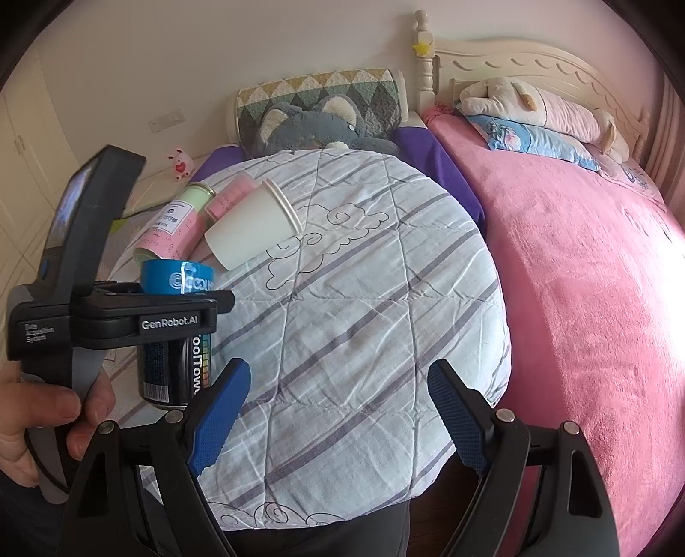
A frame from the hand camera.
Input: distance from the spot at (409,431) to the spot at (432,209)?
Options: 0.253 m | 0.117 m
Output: 0.253 m
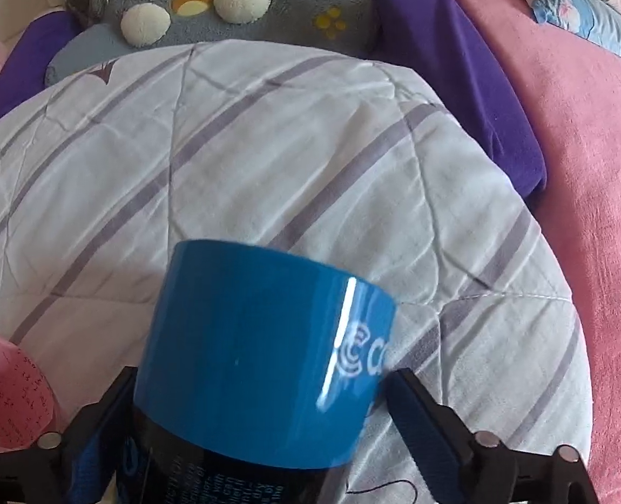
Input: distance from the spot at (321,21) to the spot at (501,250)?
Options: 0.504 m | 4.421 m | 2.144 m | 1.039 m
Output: 0.504 m
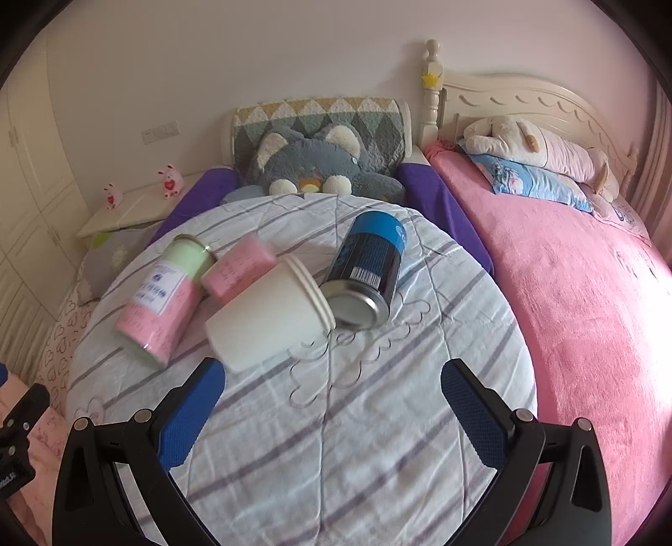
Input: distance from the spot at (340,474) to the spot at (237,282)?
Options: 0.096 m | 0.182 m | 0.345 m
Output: 0.182 m
